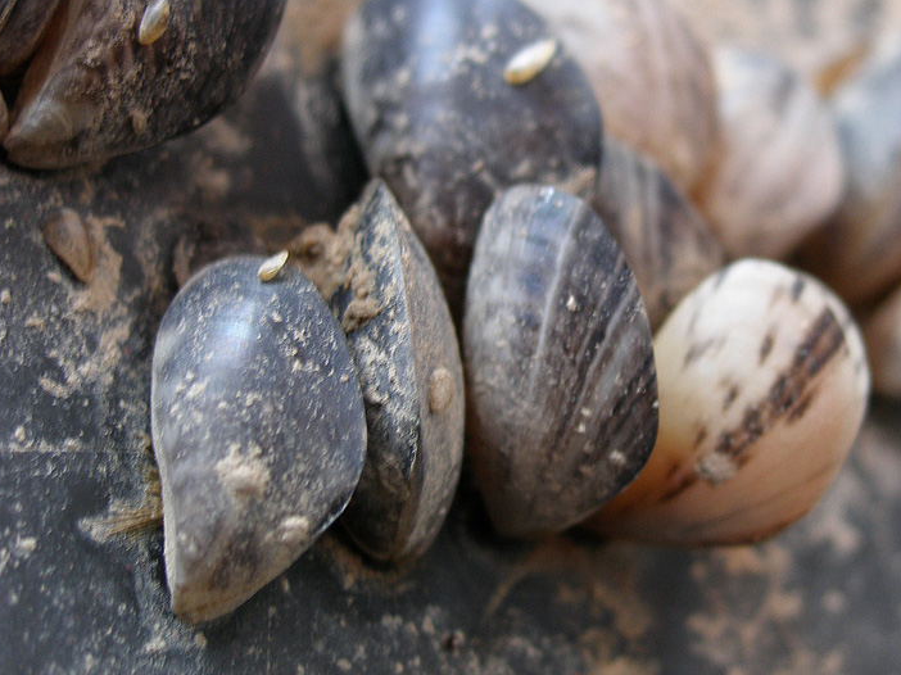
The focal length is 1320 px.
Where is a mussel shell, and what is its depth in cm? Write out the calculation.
Position in the image: (401, 383)
Opposite edges: (377, 180), (411, 557)
Size in pixels = sqrt((411 - 377)^2 + (557 - 180)^2) = 379 px
True size ≈ 1.8 cm
Distance = focal length * true size / size in pixels = 1320 * 1.8 / 379 = 6.3 cm
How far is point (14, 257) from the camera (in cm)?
6.3
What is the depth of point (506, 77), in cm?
7.3
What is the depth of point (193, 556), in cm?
5.7
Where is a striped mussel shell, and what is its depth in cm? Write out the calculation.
Position in the image: (553, 363)
Opposite edges: (546, 186), (561, 528)
Size in pixels = sqrt((561 - 546)^2 + (528 - 186)^2) = 342 px
True size ≈ 1.7 cm
Distance = focal length * true size / size in pixels = 1320 * 1.7 / 342 = 6.6 cm
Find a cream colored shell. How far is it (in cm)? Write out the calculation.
Position in the image: (745, 411)
Opposite edges: (675, 544), (814, 280)
Size in pixels = sqrt((814 - 675)^2 + (544 - 280)^2) = 298 px
True size ≈ 1.6 cm
Distance = focal length * true size / size in pixels = 1320 * 1.6 / 298 = 7.1 cm
